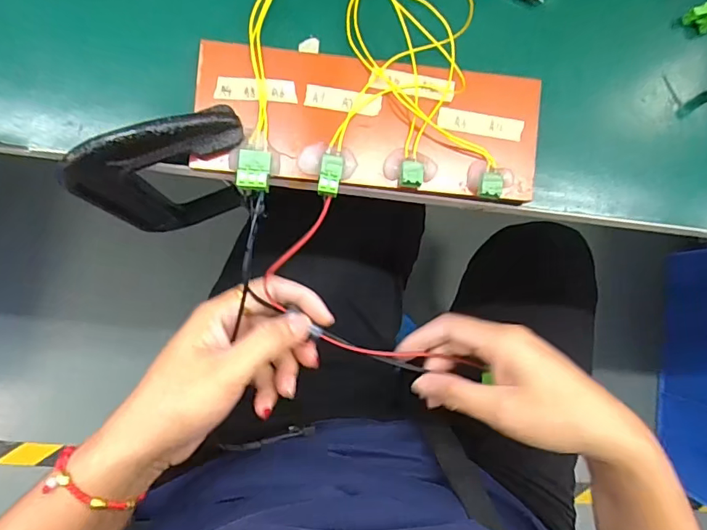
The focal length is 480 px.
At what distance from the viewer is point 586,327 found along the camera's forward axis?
0.535 metres

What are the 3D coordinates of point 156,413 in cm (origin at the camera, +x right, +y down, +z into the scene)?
(-10.9, 8.2, 26.5)

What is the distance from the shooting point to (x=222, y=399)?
0.894 feet

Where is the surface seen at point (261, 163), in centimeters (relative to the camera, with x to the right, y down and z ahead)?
(-5.0, -5.5, 25.8)

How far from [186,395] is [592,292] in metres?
0.488

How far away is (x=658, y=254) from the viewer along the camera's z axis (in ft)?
3.296

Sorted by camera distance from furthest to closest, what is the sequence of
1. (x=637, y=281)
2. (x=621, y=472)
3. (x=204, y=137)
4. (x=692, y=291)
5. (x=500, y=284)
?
(x=637, y=281)
(x=692, y=291)
(x=500, y=284)
(x=621, y=472)
(x=204, y=137)

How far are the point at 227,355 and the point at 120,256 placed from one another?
0.760 metres

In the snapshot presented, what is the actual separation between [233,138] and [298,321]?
0.116 meters

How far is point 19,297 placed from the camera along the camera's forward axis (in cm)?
95.2

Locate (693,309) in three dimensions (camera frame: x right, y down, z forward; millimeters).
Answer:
(670, 87, 937)

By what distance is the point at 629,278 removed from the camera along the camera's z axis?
3.488 feet

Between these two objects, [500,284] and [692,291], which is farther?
[692,291]

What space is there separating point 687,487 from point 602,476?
922 mm

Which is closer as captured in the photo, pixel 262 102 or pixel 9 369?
pixel 262 102

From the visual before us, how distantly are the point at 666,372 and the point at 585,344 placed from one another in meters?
0.642

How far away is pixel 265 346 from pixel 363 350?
88 millimetres

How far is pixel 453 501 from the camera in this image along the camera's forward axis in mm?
331

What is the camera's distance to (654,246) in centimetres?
100.5

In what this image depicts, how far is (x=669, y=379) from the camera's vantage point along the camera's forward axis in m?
1.003

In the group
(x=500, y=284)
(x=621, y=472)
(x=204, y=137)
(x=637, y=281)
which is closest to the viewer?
(x=204, y=137)

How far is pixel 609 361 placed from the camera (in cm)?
114.1
